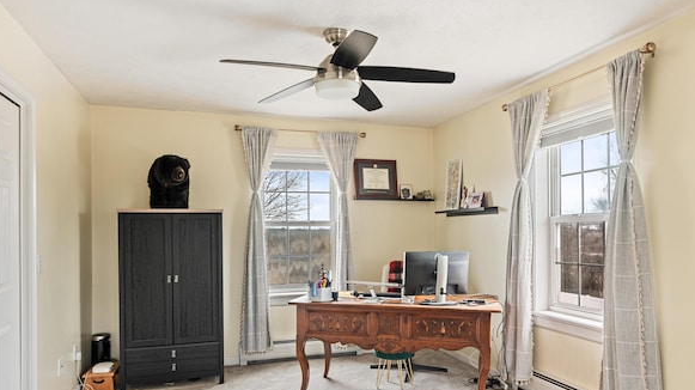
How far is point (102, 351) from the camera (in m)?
4.230
